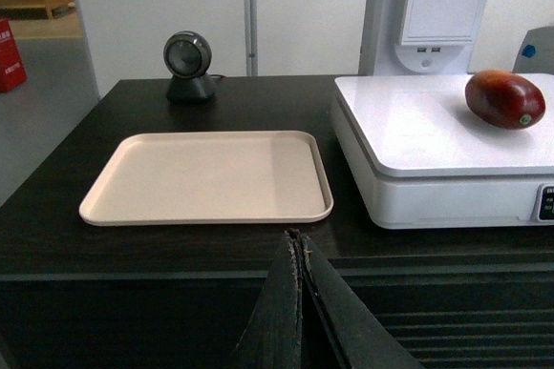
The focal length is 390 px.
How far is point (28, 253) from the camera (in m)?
0.41
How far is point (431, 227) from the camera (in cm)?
39.5
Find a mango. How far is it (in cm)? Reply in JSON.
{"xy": [504, 98], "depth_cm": 41.1}
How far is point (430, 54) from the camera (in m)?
0.65
